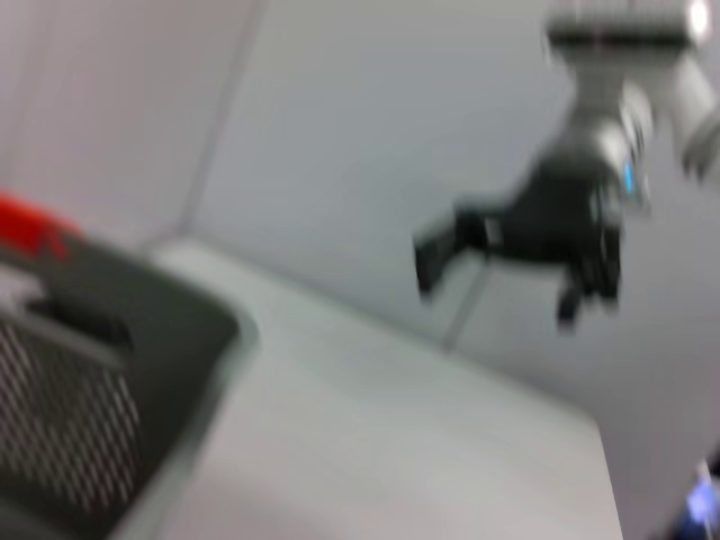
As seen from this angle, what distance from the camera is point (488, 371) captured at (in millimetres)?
870

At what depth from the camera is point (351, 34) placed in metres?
0.786

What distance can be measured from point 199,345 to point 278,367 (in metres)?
0.324

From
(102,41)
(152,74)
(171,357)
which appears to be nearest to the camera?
(171,357)

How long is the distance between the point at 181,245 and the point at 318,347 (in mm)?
234

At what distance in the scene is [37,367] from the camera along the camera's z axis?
0.378 m

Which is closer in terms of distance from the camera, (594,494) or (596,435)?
(594,494)

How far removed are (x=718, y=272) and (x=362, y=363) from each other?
1.379 ft

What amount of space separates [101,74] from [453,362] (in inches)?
19.57

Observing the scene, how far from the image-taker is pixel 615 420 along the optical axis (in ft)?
2.843

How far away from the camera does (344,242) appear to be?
86.1 cm

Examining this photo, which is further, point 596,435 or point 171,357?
point 596,435

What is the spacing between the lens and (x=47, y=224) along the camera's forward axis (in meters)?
0.355

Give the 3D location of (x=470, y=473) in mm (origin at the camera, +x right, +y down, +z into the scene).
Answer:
(108, 180, 626)

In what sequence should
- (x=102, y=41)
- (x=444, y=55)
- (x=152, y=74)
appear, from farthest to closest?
(x=444, y=55), (x=152, y=74), (x=102, y=41)

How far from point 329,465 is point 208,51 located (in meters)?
0.472

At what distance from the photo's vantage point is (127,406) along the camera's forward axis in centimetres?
37.2

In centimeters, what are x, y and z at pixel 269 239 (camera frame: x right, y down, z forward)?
(-10.6, -4.6, 87.8)

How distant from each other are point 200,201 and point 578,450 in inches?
21.21

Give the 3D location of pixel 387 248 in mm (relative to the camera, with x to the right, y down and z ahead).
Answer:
(44, -34, 854)

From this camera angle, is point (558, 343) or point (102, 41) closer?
point (102, 41)

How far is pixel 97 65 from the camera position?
1.878 ft

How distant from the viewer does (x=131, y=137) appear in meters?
0.681
